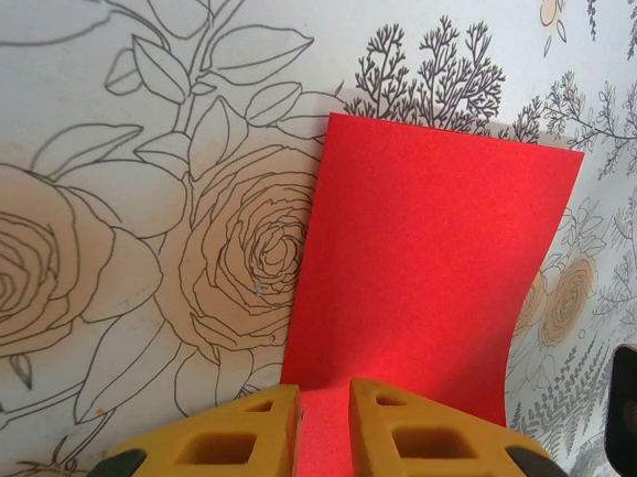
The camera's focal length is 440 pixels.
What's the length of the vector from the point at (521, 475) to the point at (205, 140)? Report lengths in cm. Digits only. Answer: 6.3
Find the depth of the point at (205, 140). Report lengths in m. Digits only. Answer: 0.064
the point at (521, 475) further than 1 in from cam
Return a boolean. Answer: True
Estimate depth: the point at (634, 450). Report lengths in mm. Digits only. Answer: 135
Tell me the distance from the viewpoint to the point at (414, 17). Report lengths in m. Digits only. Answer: 0.081
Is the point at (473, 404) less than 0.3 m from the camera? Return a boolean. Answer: True
